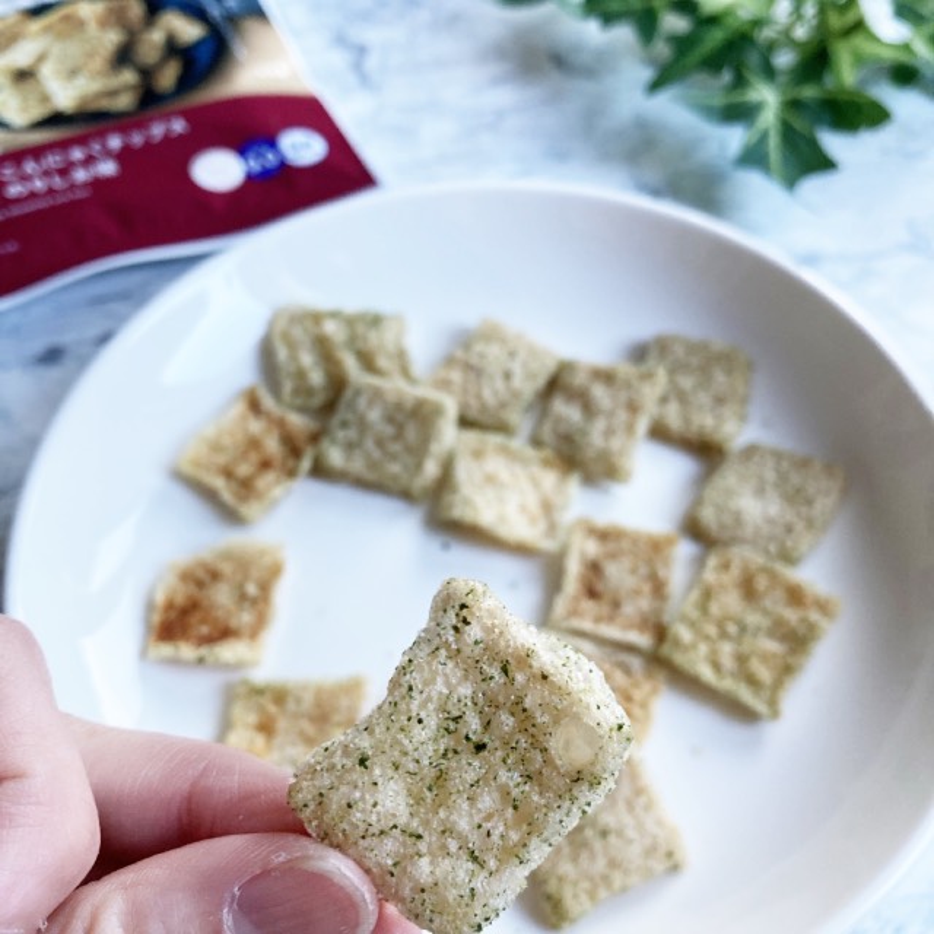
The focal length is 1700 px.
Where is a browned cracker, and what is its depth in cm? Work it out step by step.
Position in the image: (251, 454)
Opposite edges: (197, 485), (310, 419)
Apparent size = √((310 - 197)² + (485 - 419)²) = 131 px
True size ≈ 2.6 cm
Depth = focal length × true size / apparent size = 1700 × 2.6 / 131 = 33.7 cm
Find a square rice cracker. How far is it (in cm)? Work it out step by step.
Position in the image: (747, 629)
Opposite edges: (688, 674), (806, 583)
Apparent size = √((806 - 688)² + (674 - 583)²) = 149 px
True size ≈ 2.8 cm
Depth = focal length × true size / apparent size = 1700 × 2.8 / 149 = 31.9 cm
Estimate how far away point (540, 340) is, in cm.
35.8
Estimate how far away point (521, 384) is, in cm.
34.7
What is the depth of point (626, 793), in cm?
30.3
